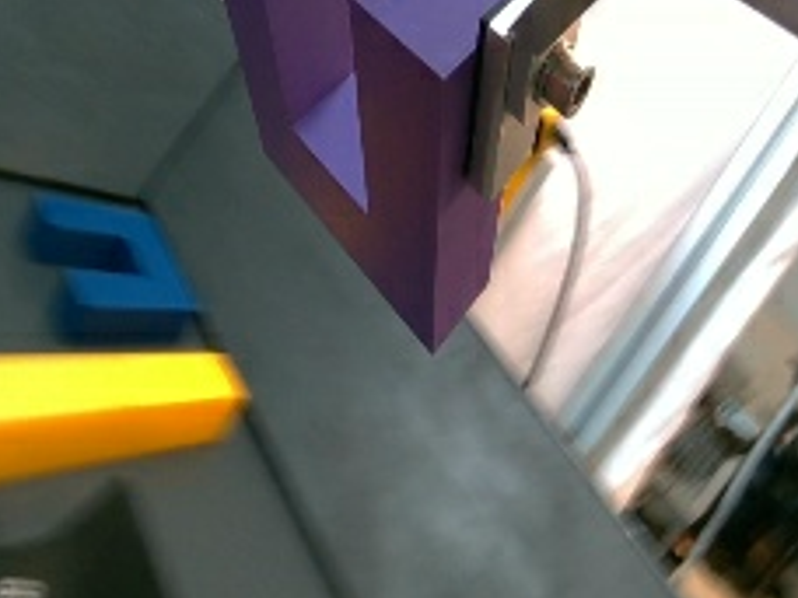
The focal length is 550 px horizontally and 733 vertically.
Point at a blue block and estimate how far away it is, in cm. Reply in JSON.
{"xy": [124, 281], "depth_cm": 42.8}
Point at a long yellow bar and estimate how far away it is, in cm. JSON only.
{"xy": [33, 414], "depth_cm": 29.7}
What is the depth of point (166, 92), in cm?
59.0
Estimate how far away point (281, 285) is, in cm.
52.8
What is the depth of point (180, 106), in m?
0.605
